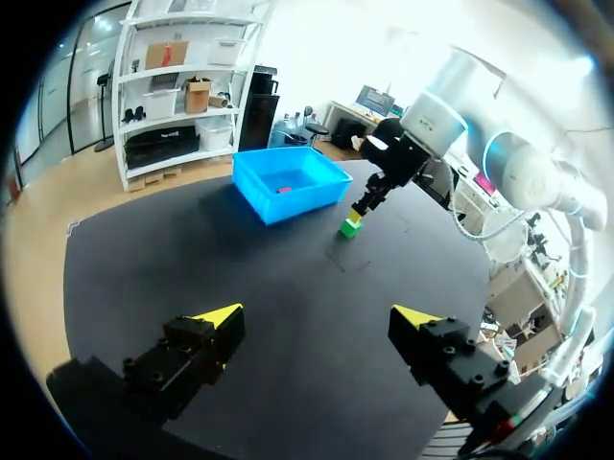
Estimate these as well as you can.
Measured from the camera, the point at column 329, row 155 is 2.55 m away.
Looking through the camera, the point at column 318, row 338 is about 0.25 m away.
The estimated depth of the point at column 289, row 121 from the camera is 2.04 m.
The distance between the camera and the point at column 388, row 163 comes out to 0.31 m.
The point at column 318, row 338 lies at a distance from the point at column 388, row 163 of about 0.30 m.
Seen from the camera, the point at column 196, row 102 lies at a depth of 1.07 m.
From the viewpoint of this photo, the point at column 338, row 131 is 2.80 m away.
